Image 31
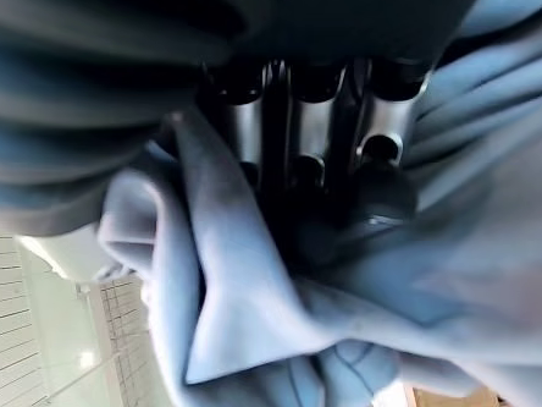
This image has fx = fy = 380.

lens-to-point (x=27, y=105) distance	119 mm
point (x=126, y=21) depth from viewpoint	114 mm
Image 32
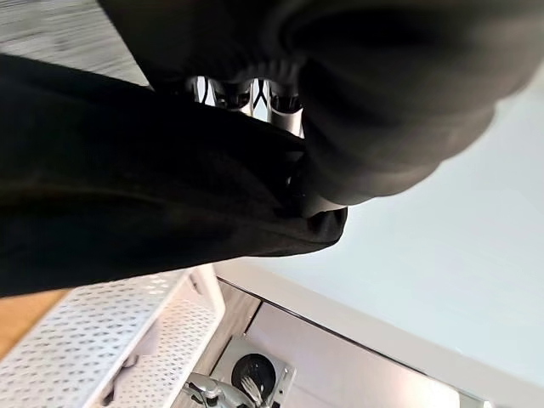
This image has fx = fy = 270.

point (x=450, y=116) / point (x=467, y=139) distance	19 mm
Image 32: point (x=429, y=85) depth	71 mm
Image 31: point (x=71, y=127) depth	134 mm
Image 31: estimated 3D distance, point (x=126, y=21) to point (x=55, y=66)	25 mm
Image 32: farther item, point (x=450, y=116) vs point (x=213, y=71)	point (x=213, y=71)
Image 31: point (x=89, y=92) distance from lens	126 mm
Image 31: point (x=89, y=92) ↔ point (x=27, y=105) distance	19 mm
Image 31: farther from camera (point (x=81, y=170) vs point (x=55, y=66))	point (x=81, y=170)
